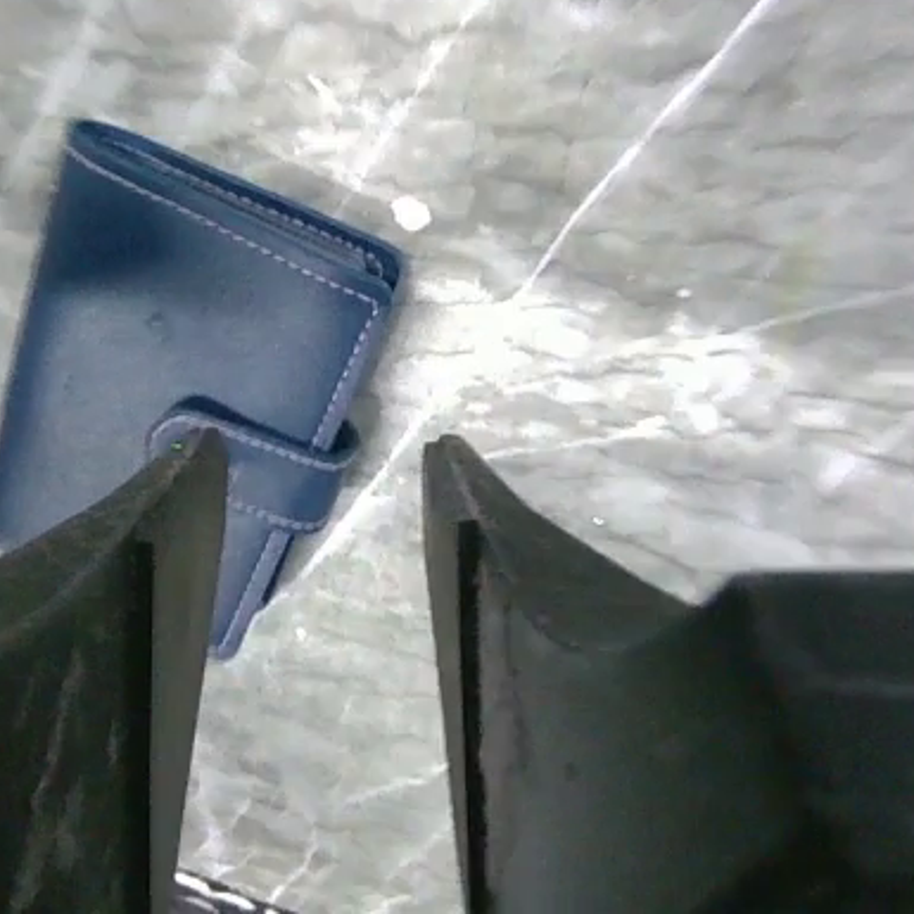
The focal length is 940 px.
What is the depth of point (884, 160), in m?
0.16
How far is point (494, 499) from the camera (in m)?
0.11
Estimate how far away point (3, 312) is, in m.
0.22
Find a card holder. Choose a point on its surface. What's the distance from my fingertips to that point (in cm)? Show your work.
Where the fingertips would meet: pixel (340, 443), depth: about 14.9 cm
Card holder: pixel (195, 302), depth: about 19.0 cm
Ahead = object depth - fingertip depth = 19.0 - 14.9 = 4.1 cm
Right of the fingertips: about -3.0 cm
Down from the fingertips: about -2.4 cm
Total distance = sqrt(ahead^2 + right^2 + down^2) = sqrt(4.1^2 + (-3.0)^2 + (-2.4)^2) = 5.6 cm
